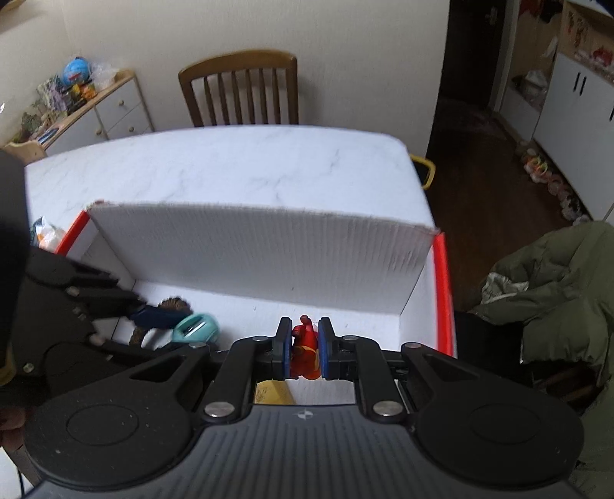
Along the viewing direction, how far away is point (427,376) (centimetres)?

About 6.7 cm.

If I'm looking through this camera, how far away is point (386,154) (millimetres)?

Roughly 387 mm from the viewpoint.

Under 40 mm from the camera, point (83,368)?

no

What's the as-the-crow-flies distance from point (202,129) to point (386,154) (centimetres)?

Close to 33.3 cm.

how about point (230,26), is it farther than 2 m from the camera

no

